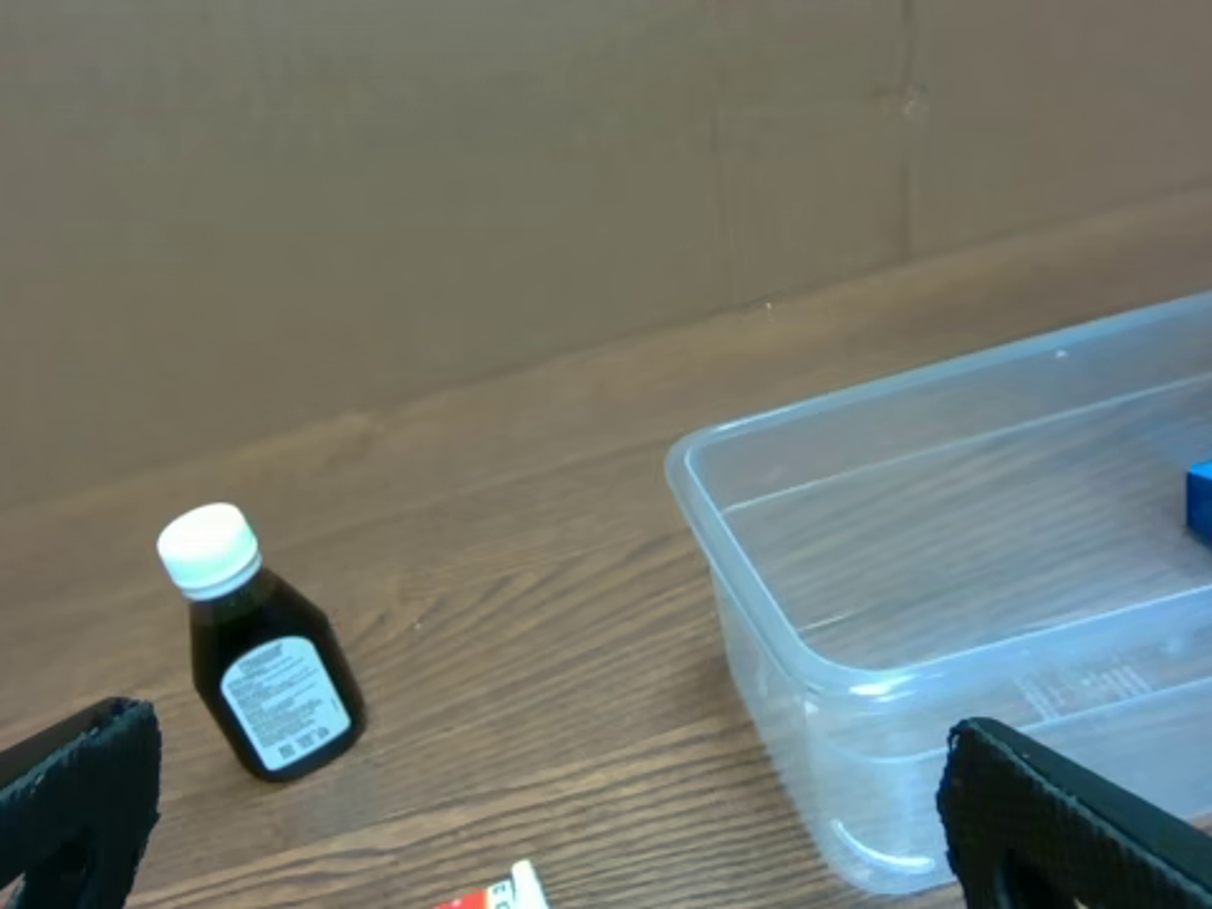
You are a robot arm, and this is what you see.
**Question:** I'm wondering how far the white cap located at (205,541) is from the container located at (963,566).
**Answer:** around 29.6 cm

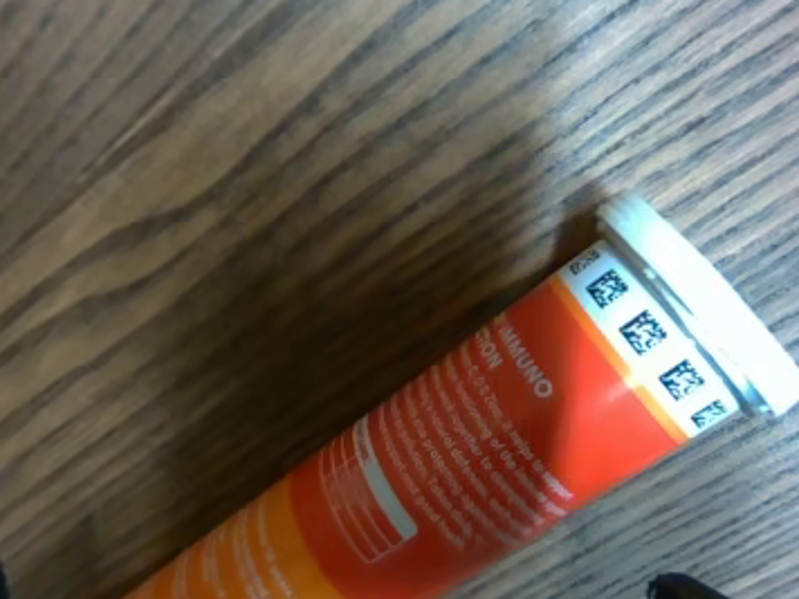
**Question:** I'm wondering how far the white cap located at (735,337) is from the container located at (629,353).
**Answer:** around 1.2 cm

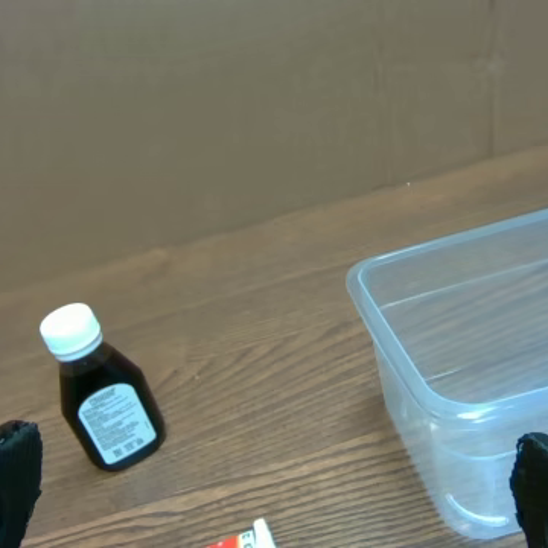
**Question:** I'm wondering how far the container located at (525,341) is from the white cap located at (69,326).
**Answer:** around 29.6 cm

